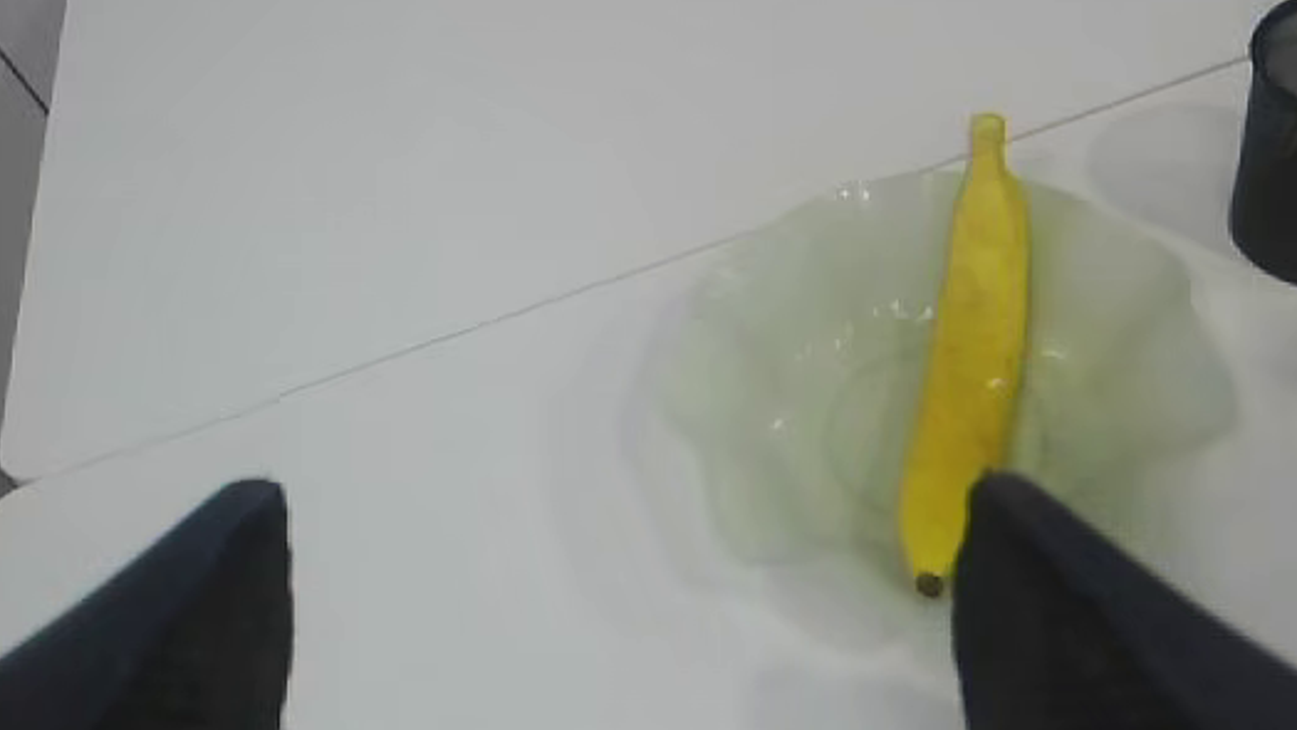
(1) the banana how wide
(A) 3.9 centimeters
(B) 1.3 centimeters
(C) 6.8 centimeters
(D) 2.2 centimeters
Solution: (A)
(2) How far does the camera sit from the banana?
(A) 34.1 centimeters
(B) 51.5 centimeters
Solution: (B)
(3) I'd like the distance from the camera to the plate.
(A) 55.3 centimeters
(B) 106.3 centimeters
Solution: (A)
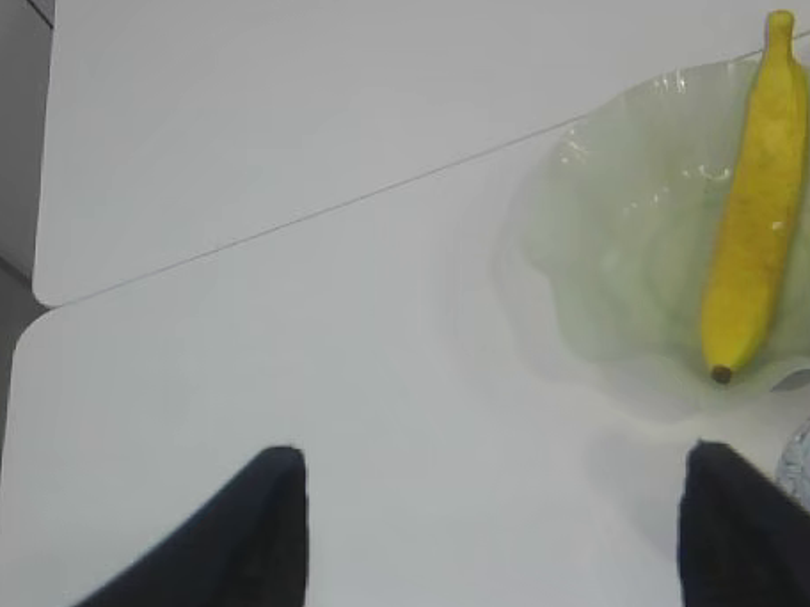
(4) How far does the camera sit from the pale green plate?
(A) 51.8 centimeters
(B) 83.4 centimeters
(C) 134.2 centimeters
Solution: (A)
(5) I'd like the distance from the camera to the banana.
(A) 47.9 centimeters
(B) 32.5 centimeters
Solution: (A)
